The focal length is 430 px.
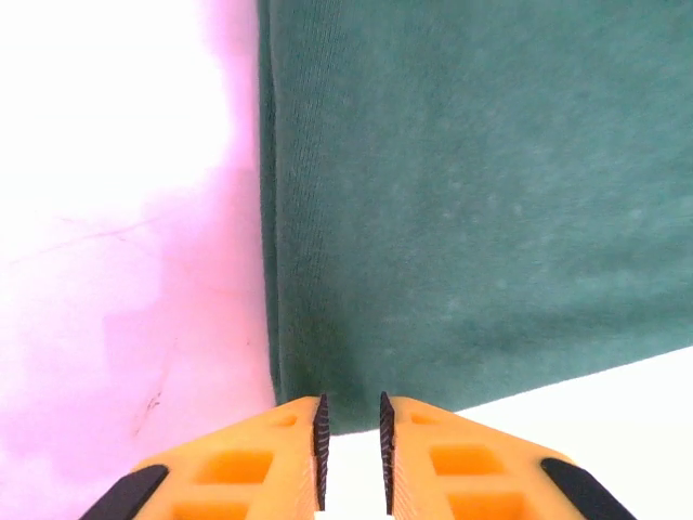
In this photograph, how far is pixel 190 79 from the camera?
0.312 feet

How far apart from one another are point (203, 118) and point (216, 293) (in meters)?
0.041

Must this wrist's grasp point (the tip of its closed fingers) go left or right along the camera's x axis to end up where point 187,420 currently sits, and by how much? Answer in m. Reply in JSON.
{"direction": "left", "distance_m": 0.041}

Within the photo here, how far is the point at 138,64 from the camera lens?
3.62 inches

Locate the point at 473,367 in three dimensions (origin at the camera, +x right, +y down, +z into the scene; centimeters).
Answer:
(4.0, 3.4, 13.3)

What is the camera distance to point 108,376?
98mm

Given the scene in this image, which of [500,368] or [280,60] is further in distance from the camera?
[500,368]

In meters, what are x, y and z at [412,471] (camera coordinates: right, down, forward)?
(0.009, 0.031, 0.062)

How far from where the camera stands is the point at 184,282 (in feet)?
0.328

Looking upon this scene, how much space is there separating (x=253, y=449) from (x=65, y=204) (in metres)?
0.066

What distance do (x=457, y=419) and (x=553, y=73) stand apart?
0.111 m

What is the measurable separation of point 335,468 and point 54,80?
0.114 m

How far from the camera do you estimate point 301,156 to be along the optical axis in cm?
10.6

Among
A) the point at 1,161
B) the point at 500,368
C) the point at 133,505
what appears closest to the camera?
the point at 133,505

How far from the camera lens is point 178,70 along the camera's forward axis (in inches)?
3.71

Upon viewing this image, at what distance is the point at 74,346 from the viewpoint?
9.5 cm

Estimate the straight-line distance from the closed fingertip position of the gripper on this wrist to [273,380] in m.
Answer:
0.026

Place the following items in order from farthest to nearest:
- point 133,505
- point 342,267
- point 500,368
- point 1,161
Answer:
1. point 500,368
2. point 342,267
3. point 1,161
4. point 133,505

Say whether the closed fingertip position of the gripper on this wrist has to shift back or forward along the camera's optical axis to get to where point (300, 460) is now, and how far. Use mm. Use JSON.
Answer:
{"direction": "back", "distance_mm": 28}

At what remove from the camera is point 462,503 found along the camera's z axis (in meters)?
0.058

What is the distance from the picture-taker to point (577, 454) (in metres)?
0.141

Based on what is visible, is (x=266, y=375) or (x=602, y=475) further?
(x=602, y=475)

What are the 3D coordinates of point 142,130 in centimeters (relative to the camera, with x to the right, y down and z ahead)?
(-4.5, -2.9, 9.4)

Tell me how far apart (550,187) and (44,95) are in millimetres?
137

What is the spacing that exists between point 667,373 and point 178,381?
0.161m

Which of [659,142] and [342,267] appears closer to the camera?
[342,267]

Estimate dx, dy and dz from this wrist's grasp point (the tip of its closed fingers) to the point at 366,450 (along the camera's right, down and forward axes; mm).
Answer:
(4, 18, 25)
